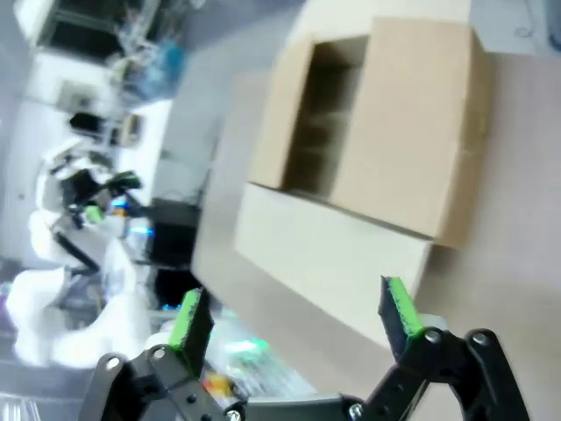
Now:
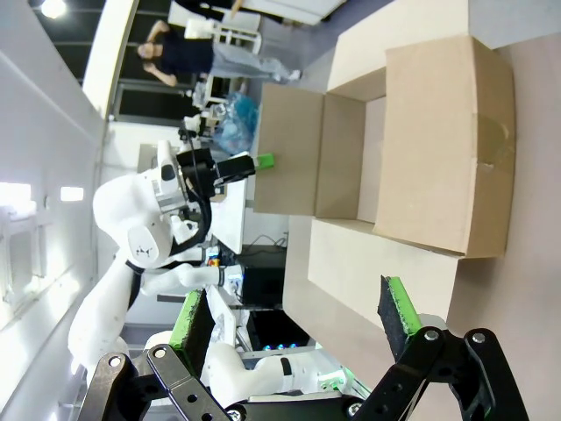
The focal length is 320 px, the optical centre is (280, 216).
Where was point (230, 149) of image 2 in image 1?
[152, 98]
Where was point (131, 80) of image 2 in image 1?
[67, 12]
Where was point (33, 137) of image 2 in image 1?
out of view
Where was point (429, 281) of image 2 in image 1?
[384, 261]
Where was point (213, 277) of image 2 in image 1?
[117, 228]
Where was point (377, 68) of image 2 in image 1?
[357, 35]
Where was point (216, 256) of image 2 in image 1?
[122, 206]
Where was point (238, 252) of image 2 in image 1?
[147, 204]
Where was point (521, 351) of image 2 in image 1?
hidden
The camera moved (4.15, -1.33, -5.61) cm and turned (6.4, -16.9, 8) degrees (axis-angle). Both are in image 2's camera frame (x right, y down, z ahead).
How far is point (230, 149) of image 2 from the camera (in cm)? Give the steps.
Match in image 1: (152, 98)
Lens distortion: too large to triangulate
Depth ≈ 482.6 cm
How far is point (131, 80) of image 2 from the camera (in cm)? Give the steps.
Match in image 1: (67, 12)
Lens distortion: too large to triangulate
Depth ≈ 478.4 cm
